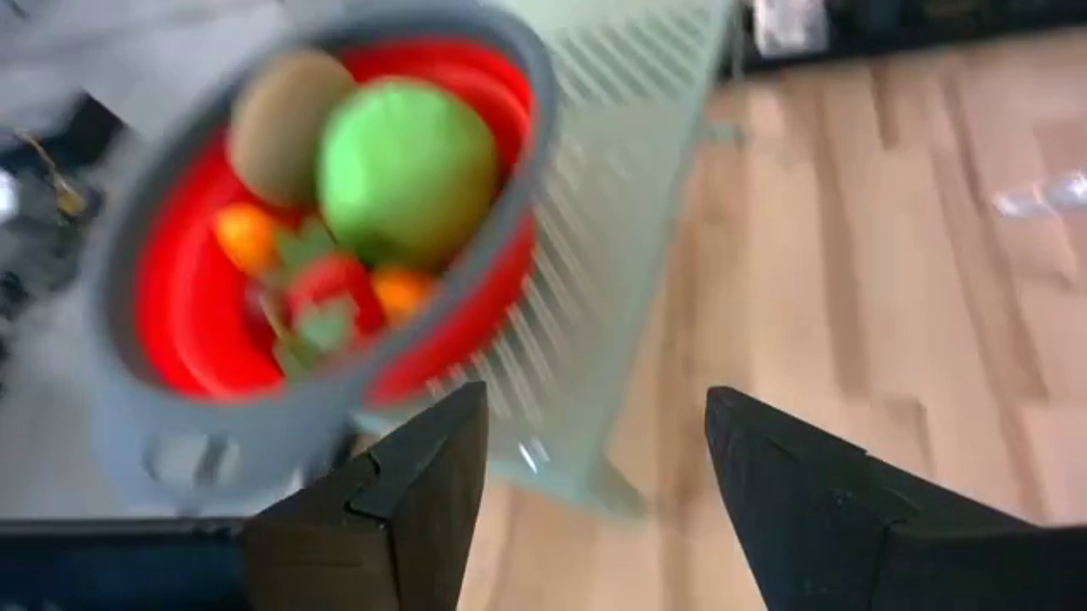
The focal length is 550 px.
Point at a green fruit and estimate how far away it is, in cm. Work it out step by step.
Location: (410, 151)
Endpoints: (398, 261), (419, 81)
Apparent size = sqrt((419 - 398)**2 + (261 - 81)**2) = 181 px
Real size ~ 7.4 cm
Depth = focal length * real size / apparent size = 550 * 7.4 / 181 = 22.5 cm
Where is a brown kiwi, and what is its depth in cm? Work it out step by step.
Location: (284, 104)
Endpoints: (258, 195), (311, 50)
Apparent size = sqrt((311 - 258)**2 + (195 - 50)**2) = 154 px
Real size ~ 6.9 cm
Depth = focal length * real size / apparent size = 550 * 6.9 / 154 = 24.6 cm
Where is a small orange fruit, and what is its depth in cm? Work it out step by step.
Location: (247, 228)
Endpoints: (247, 204), (247, 274)
Apparent size = 274 - 204 = 70 px
Real size ~ 3.1 cm
Depth = focal length * real size / apparent size = 550 * 3.1 / 70 = 24.4 cm
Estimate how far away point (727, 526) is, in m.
0.298
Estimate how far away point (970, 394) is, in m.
0.293
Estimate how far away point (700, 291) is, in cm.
37.2
